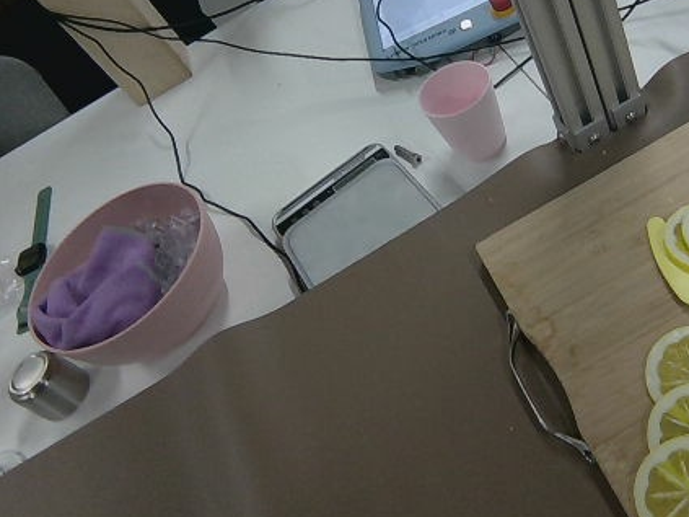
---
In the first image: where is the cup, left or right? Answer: right
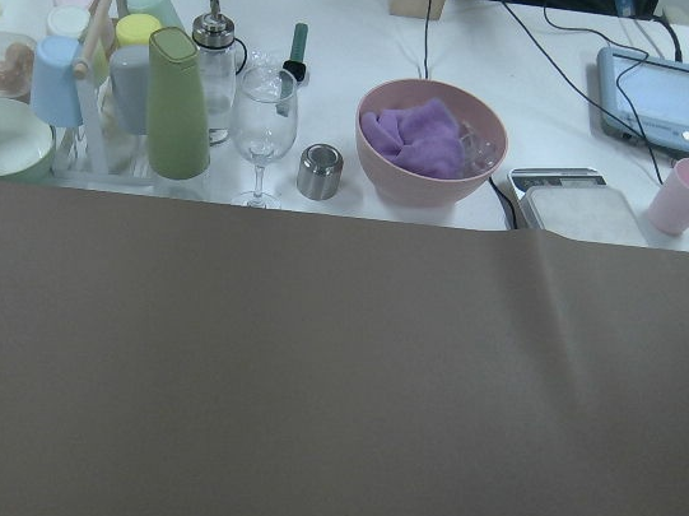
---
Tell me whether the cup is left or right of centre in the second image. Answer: left
